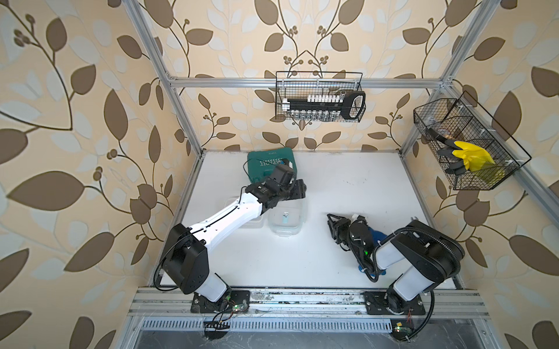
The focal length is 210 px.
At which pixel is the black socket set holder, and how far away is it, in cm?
(316, 108), 86.6 cm
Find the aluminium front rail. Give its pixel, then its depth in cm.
(155, 303), 76.4 cm
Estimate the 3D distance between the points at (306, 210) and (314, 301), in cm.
34.4
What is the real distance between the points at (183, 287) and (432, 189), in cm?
110.6
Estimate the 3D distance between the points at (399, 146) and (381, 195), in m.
0.377
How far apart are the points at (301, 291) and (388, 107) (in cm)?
91.6
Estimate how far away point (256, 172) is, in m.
1.083
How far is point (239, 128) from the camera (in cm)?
115.0
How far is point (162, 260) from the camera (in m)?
0.460
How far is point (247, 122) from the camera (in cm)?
111.6
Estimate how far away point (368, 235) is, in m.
0.691
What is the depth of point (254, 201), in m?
0.553
